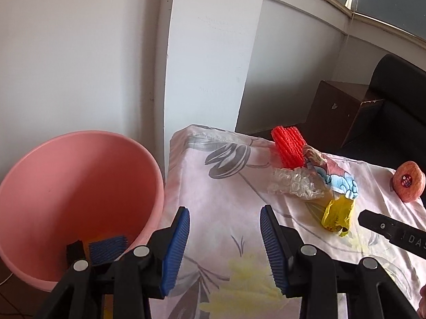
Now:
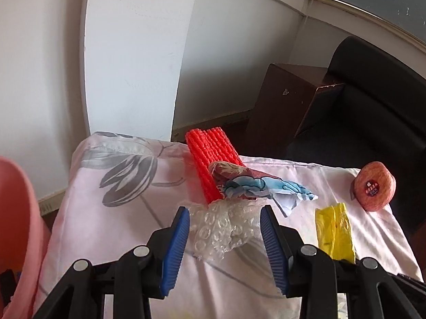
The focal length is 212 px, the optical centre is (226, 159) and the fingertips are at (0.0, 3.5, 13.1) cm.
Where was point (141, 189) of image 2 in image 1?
[239, 168]
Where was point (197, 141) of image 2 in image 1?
[282, 135]
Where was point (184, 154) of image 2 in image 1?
[269, 145]
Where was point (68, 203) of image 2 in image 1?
[181, 172]
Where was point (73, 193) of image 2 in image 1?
[185, 166]
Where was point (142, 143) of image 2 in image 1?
[235, 135]
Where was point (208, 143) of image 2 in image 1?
[289, 137]
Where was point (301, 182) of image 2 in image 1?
[353, 173]
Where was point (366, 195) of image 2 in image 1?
[402, 187]
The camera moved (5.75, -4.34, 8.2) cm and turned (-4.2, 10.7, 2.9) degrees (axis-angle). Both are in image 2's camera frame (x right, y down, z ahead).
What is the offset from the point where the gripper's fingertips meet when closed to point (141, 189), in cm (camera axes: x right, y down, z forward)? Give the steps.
In image 1: (239, 168)
Lens distortion: too large to triangulate
Estimated depth ≈ 22.7 cm
Right of the camera ≈ -9.7 cm
Down from the camera ≈ 3.5 cm
Offset = (right, down, depth) - fingertips = (-9.7, 3.5, 22.7) - (0.0, 3.5, 13.1) = (-9.7, 0.0, 9.6) cm
Between the fingers? no
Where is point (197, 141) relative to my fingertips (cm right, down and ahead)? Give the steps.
In image 1: (282, 135)
Lens distortion: small
With the camera's turn undone = (282, 135) rotated by (4.2, -10.7, -2.9) degrees = (240, 118)
Shift in x = 240 - 197 = 43 px
Pixels from centre = 240 - 226 = 14 px
Depth = (focal length × move right - pixels from centre × move ahead) / shift = (212 × 5.75 - 14 × 8.2) / 43 = (1219 - 114.8) / 43 = 1104.2 / 43 = 25.7 cm
Right of the camera = (x - centre x) × depth / focal length = (197 - 226) × 25.7 / 212 = -3.5 cm
Down from the camera = (y - centre y) × depth / focal length = (141 - 159) × 25.7 / 212 = -2.2 cm
Offset = (right, down, depth) - fingertips = (-3.5, -2.2, 25.7) - (0.0, 3.5, 13.1) = (-3.5, -5.7, 12.6) cm
Between the fingers? no
